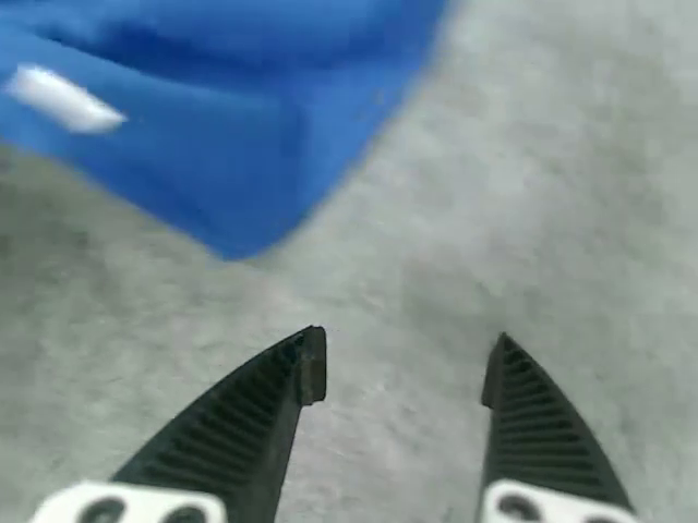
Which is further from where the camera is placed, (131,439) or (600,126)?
(131,439)

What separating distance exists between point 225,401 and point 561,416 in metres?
0.066

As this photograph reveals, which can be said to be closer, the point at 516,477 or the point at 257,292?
the point at 516,477

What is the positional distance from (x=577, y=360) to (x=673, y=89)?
97mm

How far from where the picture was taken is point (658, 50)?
0.153m

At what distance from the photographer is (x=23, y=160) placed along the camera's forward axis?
0.487 feet

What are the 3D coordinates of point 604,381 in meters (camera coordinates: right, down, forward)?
(0.093, 0.046, 0.188)

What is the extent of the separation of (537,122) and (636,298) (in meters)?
0.075

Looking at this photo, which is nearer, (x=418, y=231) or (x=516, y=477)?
(x=516, y=477)

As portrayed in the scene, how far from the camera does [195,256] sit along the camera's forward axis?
16.1 cm

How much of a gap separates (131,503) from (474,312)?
130mm

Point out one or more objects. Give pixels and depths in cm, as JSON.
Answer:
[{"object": "grey table", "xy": [524, 163], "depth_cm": 16.0}]

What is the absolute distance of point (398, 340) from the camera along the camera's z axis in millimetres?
177

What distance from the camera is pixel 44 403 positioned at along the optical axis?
174 mm

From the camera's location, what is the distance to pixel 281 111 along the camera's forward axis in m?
0.148

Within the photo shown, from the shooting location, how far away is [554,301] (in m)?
0.176

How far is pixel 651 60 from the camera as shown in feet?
0.503

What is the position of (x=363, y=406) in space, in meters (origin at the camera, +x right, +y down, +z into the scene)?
(0.002, 0.054, 0.184)
